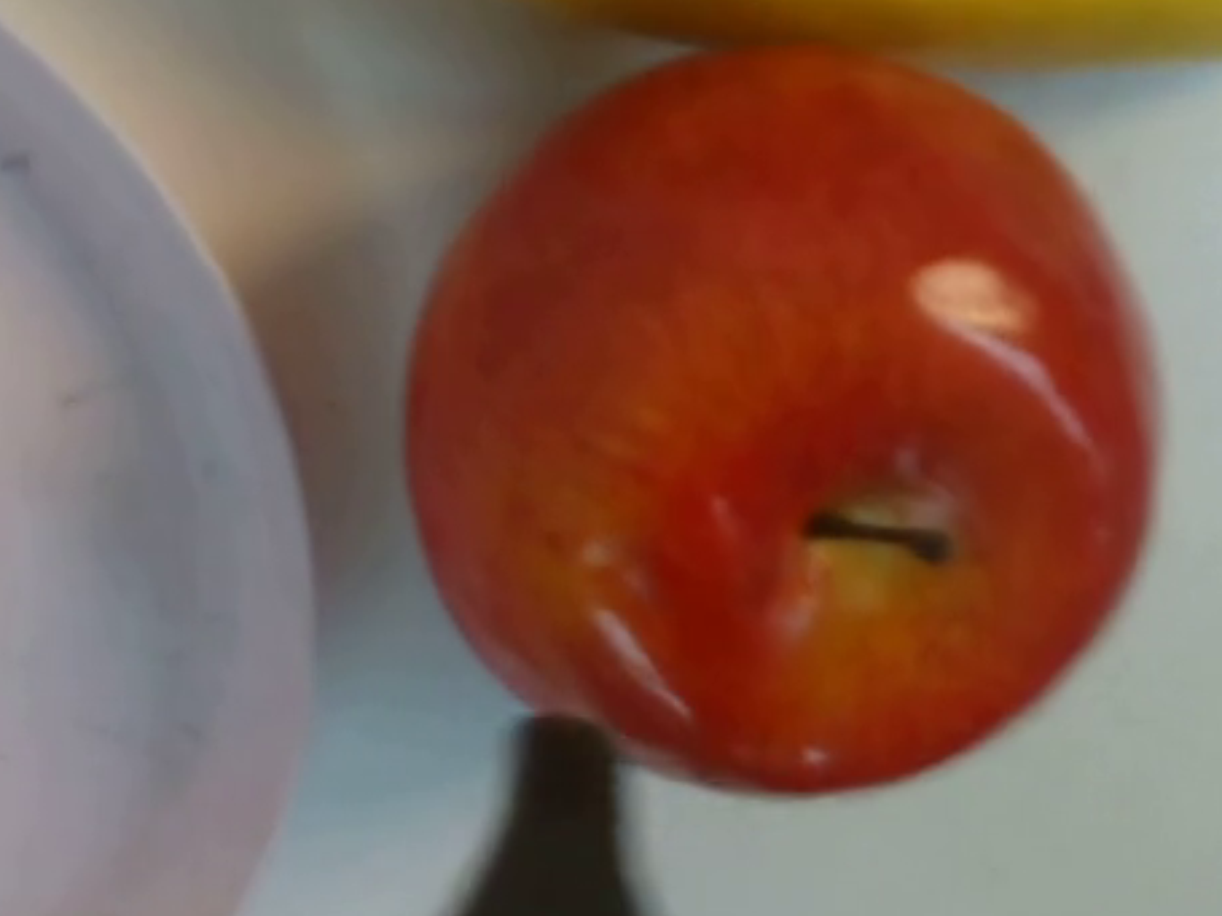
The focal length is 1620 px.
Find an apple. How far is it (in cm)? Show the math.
Location: (785, 433)
Edge pixels: (409, 420), (1153, 420)
Apparent span = 1153 - 409 = 744 px
True span: about 7.4 cm
Distance from the camera = focal length * true span / apparent span = 1620 * 7.4 / 744 = 16.1 cm
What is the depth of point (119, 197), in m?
0.20
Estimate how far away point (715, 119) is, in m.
0.16
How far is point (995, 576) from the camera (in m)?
0.16
